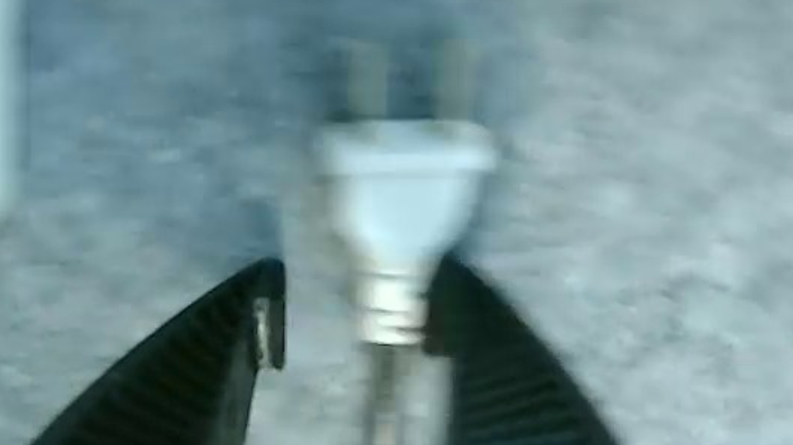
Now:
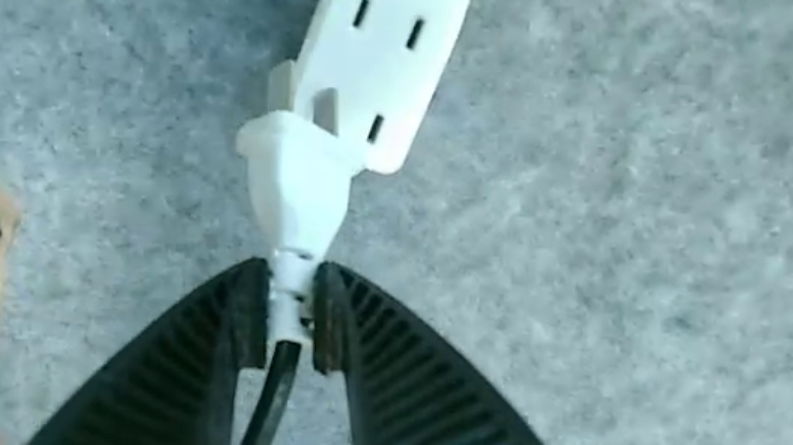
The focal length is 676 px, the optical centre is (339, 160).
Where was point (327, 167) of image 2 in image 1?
moved
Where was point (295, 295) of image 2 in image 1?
moved
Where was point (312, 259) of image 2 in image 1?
moved
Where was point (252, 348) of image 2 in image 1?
on the gripper
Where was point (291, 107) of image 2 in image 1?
moved
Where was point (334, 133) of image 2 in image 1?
moved
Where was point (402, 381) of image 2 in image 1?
on the gripper
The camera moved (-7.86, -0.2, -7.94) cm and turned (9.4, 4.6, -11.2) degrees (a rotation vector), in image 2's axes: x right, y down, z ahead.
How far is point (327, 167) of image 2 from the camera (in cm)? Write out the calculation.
Same point in image 1: it moved, so can't triangulate
Depth by eye ≈ 13.5 cm
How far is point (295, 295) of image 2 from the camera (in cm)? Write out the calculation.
Same point in image 1: it moved, so can't triangulate
Depth by eye ≈ 12.9 cm
